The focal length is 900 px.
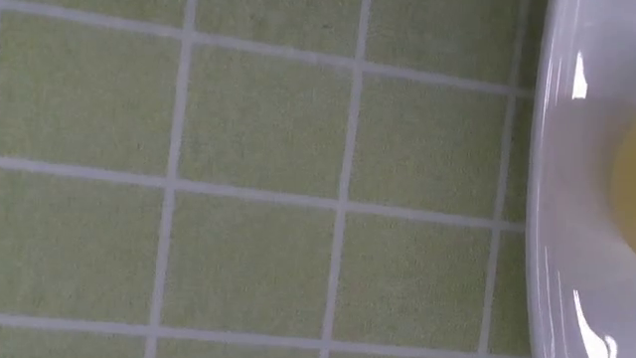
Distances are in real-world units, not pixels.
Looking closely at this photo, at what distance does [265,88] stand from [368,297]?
66mm

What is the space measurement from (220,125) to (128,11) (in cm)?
3.8

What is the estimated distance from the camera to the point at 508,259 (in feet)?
0.875

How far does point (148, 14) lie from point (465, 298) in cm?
12.1

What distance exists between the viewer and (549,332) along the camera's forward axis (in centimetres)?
25.9

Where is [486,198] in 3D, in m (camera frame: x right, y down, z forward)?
(0.050, 0.006, 0.266)

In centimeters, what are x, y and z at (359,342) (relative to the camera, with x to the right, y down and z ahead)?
(1.2, 4.7, 25.5)

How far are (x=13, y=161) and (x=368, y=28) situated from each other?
10.4cm

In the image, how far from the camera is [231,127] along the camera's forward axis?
0.814ft

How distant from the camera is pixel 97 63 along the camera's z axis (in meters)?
0.240

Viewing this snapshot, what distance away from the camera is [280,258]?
0.821 feet

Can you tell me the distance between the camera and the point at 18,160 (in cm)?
23.4

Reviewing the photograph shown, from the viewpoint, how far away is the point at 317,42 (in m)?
0.255

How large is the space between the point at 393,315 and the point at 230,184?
0.061m

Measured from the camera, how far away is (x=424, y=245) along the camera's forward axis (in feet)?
0.856

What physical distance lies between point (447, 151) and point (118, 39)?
0.098 meters

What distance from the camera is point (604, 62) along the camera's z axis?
0.270m

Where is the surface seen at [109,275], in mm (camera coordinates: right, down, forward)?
(-56, 26, 238)
